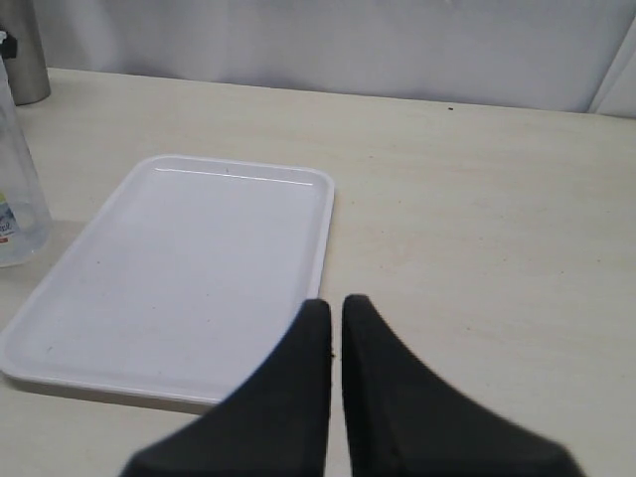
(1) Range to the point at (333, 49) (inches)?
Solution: around 26.1 inches
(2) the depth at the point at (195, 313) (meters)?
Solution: around 0.365 meters
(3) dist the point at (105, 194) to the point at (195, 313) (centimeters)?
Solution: around 19.0 centimeters
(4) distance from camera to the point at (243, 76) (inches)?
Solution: around 27.8 inches
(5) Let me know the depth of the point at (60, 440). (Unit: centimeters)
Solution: around 28.8 centimeters
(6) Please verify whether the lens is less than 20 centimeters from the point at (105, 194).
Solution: no
